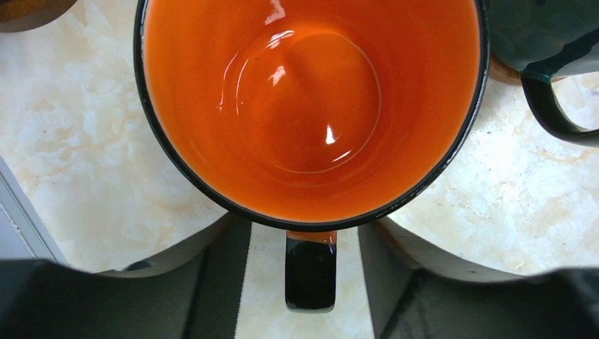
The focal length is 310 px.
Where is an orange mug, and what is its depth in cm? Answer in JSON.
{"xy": [311, 95], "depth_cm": 15.1}
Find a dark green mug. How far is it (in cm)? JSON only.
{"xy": [543, 30], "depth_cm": 11.7}
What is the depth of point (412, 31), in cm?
10.5
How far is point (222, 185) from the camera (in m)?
0.088
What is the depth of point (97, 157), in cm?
17.2
